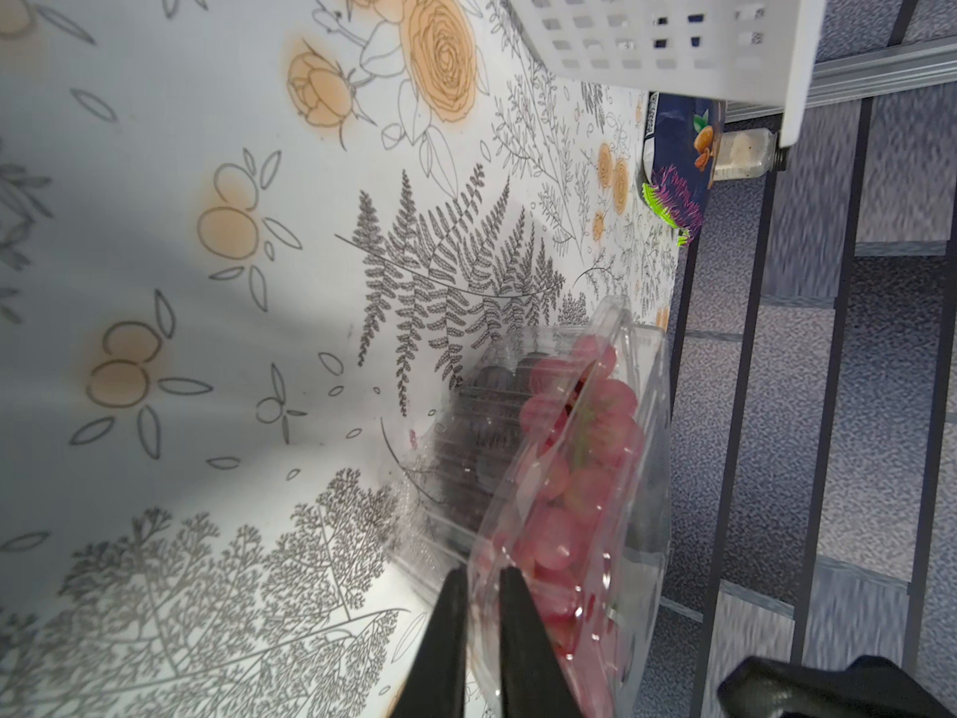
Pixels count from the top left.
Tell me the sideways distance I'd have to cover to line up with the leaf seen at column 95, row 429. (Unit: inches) left 2.9
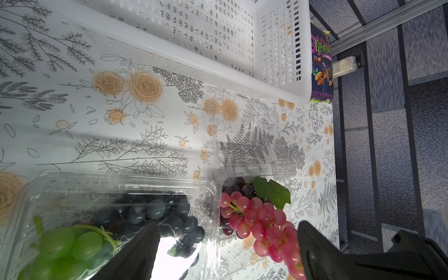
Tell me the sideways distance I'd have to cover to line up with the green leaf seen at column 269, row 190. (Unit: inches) right 3.0
